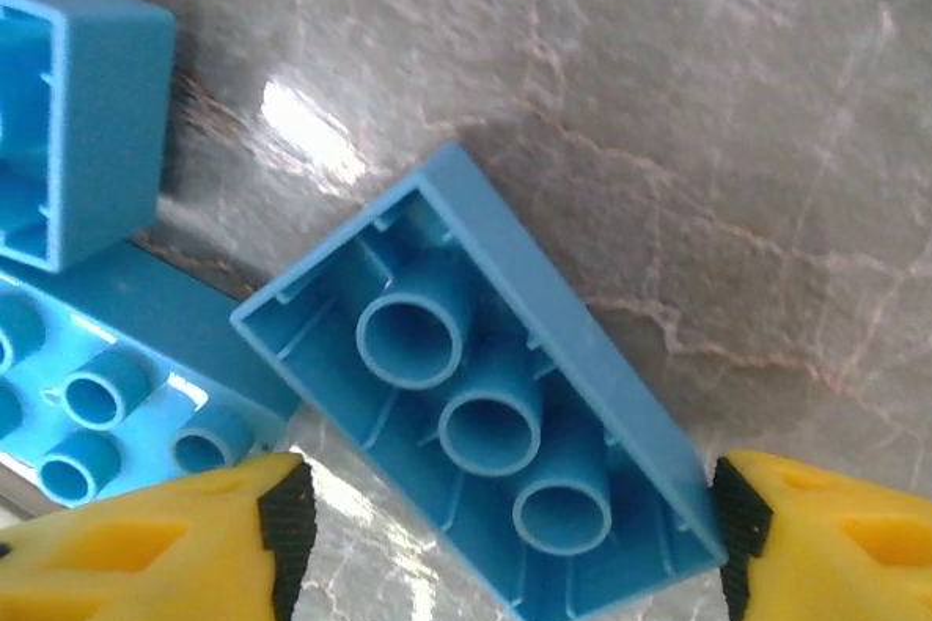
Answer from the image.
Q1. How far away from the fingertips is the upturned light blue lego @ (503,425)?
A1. 1.6 centimetres

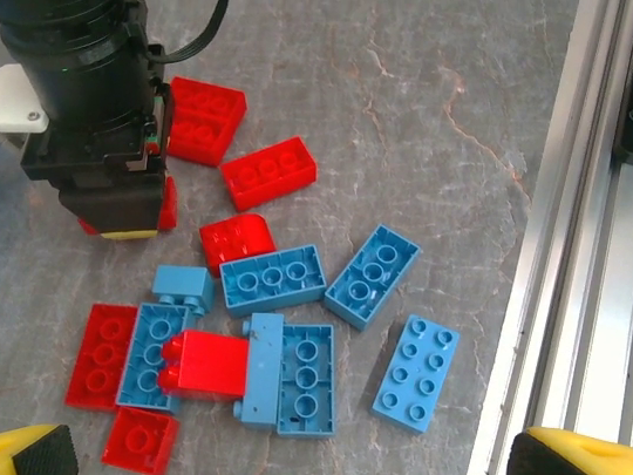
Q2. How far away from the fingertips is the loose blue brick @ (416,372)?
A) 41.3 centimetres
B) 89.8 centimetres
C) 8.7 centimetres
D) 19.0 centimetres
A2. D

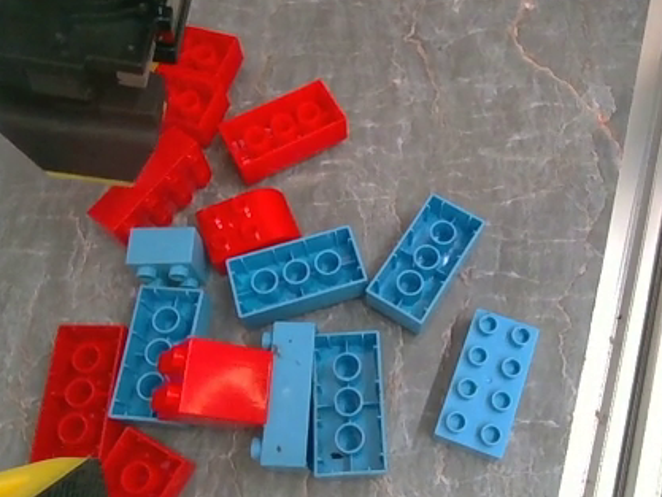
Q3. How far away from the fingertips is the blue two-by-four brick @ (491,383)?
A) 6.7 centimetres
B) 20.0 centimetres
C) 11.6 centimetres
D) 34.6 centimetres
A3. B

